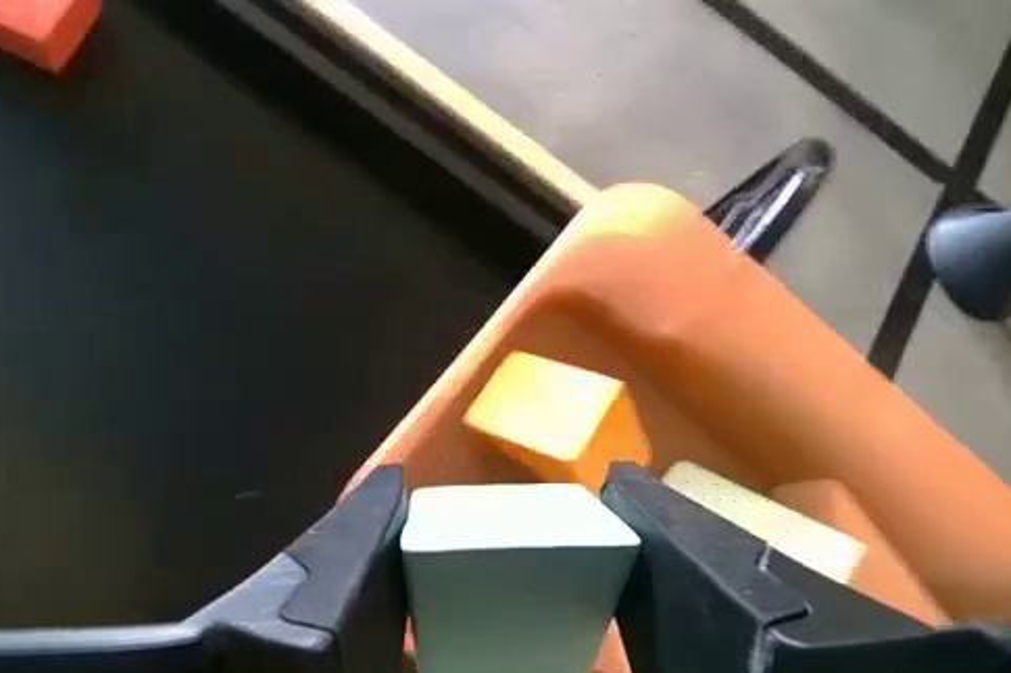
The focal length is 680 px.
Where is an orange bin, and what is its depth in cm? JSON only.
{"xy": [666, 269], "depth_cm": 17.9}
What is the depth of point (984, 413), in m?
1.308
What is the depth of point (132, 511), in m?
0.189
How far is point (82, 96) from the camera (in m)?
0.214
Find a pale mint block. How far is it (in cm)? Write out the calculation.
Location: (522, 551)
Endpoints: (409, 594), (618, 594)
Apparent span = 618 - 409 = 209 px
Physical span ~ 2.7 cm
Depth = focal length * physical span / apparent span = 680 * 2.7 / 209 = 8.8 cm
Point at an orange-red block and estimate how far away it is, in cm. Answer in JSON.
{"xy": [34, 40], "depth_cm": 20.1}
